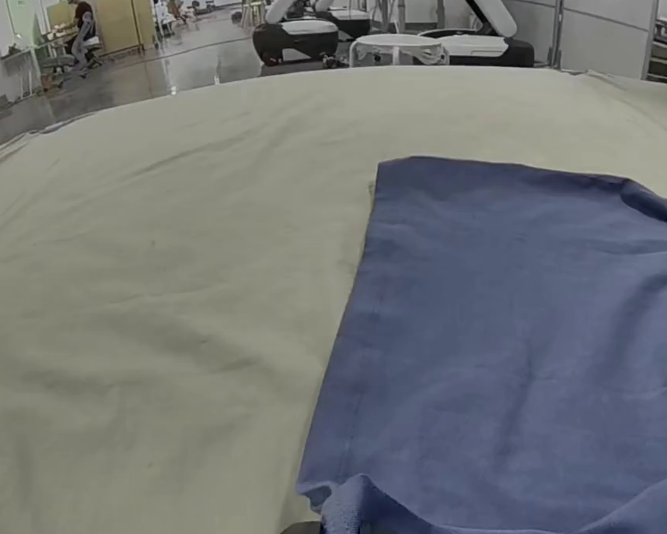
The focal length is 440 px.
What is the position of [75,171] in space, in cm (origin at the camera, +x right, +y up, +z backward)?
(-36.6, 14.8, -56.2)

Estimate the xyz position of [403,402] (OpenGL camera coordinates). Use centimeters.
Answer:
(3.5, -6.6, -20.9)

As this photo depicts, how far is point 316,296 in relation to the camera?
0.284 m

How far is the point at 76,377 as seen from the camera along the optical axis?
0.786 ft

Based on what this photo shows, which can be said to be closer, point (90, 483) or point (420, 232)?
point (90, 483)

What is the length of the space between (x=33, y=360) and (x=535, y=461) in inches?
12.27

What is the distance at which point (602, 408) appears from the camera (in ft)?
0.629

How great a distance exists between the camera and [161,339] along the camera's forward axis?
0.859 feet

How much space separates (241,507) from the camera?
17.1 centimetres

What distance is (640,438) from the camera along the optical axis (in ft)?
0.571

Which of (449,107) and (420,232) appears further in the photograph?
(449,107)

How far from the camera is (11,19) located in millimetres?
4943

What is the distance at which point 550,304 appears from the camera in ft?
0.849

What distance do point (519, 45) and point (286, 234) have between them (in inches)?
104.73

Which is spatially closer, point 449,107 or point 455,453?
point 455,453

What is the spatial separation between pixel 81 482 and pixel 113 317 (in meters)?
0.128

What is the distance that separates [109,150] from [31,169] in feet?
0.523

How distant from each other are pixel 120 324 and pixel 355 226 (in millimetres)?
192

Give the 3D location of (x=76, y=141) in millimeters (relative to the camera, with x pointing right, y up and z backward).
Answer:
(-466, 246, -713)

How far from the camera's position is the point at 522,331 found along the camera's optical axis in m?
0.242

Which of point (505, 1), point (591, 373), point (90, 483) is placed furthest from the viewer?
point (505, 1)

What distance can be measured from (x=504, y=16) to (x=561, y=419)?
2849 millimetres

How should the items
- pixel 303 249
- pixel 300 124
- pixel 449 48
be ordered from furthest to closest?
1. pixel 449 48
2. pixel 300 124
3. pixel 303 249
